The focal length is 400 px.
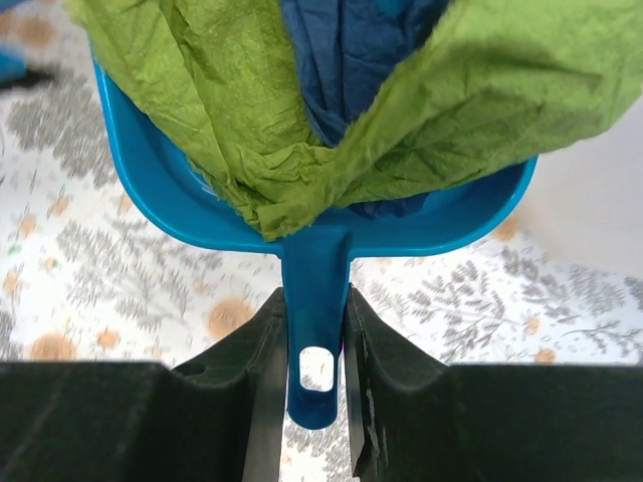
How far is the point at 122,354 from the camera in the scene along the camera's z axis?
0.38 m

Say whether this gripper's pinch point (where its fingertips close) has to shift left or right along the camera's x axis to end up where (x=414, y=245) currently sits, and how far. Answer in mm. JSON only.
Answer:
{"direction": "right", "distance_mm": 28}

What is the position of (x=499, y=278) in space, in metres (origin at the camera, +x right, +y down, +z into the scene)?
(0.183, 0.034, 0.404)

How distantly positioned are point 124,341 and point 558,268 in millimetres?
443

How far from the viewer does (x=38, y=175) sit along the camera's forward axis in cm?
37.3

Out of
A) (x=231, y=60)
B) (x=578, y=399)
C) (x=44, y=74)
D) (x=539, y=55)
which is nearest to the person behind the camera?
(x=578, y=399)

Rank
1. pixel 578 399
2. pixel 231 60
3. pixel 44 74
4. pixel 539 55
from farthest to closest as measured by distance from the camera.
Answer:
pixel 44 74, pixel 231 60, pixel 539 55, pixel 578 399

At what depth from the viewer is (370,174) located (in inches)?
4.18

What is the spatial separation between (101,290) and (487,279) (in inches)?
15.06

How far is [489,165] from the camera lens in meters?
0.10

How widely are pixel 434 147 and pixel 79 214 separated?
383 mm

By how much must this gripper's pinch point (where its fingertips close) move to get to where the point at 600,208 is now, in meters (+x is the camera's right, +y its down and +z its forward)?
(0.207, -0.046, 0.140)

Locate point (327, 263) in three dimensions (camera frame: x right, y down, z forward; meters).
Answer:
(0.002, 0.006, 0.121)

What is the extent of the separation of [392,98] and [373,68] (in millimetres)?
26

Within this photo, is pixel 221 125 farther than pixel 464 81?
Yes

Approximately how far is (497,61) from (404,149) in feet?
0.09

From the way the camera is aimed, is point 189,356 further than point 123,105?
Yes

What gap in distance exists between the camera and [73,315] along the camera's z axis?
0.38 m

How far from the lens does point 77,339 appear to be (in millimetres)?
376

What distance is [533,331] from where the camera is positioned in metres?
0.41

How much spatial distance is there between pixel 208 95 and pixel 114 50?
24 mm

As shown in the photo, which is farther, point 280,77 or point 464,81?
point 280,77

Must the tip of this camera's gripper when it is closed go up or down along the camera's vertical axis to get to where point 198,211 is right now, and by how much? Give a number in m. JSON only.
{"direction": "up", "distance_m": 0.030}

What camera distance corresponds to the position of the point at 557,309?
40.8 centimetres

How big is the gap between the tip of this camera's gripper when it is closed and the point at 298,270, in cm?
3.1

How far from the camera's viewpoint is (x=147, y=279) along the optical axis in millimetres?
380

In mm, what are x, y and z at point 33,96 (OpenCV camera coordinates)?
(-275, -142, 373)
